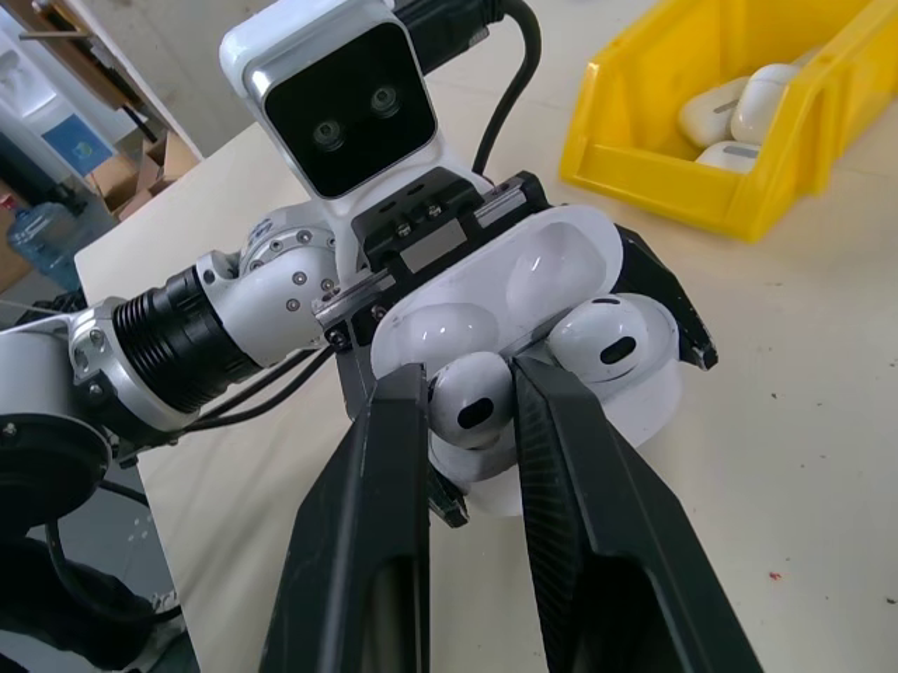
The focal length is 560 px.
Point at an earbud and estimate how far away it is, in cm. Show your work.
Pixel: (472, 389)
Endpoints: (471, 354), (471, 447)
Size in pixels = 447 - 354 = 93 px
Actual size ≈ 1.8 cm
Distance from the camera = focal length · actual size / size in pixels = 560 · 1.8 / 93 = 10.8 cm
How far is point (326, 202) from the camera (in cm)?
16.4
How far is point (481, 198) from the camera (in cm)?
16.0
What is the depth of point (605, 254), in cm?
11.5
